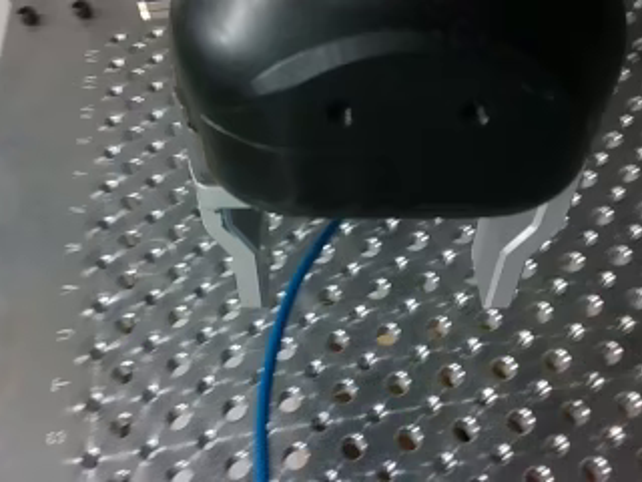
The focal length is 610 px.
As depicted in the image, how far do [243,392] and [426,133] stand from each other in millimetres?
161

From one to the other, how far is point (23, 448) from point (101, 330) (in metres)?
0.049

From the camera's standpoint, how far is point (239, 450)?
0.212 m

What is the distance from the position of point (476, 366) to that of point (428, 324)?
0.024 meters

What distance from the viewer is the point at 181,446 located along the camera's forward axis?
213 millimetres

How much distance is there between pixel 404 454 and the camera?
20.9cm

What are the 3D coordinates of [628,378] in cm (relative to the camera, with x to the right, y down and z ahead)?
(11.3, 5.0, 22.2)

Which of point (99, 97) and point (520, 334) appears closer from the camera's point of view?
point (520, 334)

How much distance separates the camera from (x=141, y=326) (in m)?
0.239

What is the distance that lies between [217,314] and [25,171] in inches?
4.74

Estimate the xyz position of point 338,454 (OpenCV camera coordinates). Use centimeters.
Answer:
(0.6, 7.4, 21.0)

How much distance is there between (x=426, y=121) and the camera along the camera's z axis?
83mm

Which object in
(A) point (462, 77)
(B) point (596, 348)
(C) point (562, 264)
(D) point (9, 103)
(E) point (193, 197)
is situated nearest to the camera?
(A) point (462, 77)

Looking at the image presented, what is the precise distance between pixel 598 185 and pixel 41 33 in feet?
0.969

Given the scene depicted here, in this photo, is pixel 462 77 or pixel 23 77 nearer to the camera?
pixel 462 77

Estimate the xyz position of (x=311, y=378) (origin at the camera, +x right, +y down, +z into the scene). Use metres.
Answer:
(-0.003, 0.051, 0.225)

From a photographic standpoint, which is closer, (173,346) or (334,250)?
(173,346)

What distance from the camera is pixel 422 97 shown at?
8.0 cm

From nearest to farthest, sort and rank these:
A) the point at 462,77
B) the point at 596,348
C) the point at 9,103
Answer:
the point at 462,77 → the point at 596,348 → the point at 9,103

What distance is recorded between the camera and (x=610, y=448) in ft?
0.685

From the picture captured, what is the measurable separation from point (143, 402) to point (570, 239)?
182 mm

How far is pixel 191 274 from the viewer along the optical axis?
0.823 ft

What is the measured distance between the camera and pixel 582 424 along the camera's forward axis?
214mm
